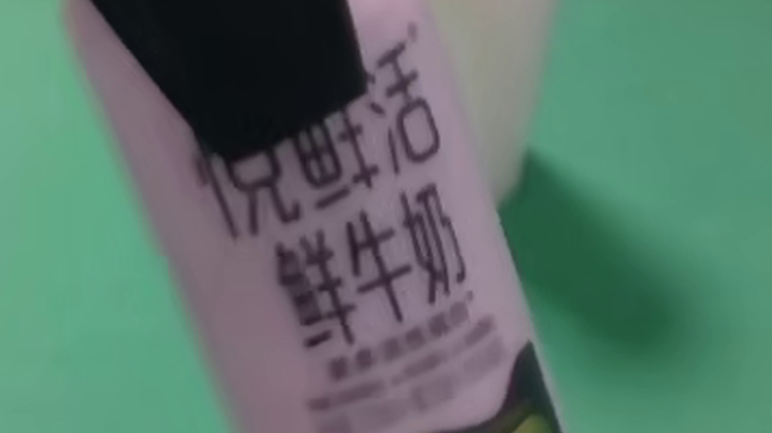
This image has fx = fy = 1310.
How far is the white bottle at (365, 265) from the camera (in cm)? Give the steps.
Real size ≈ 4.3 cm
Endpoints: (201, 334), (494, 213)
Size in pixels = sqrt((494 - 201)^2 + (334 - 213)^2) = 317 px
Depth = focal length * real size / size in pixels = 1310 * 4.3 / 317 = 17.8 cm
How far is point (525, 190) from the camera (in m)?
0.47
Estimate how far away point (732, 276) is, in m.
0.46
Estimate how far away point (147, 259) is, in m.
0.45
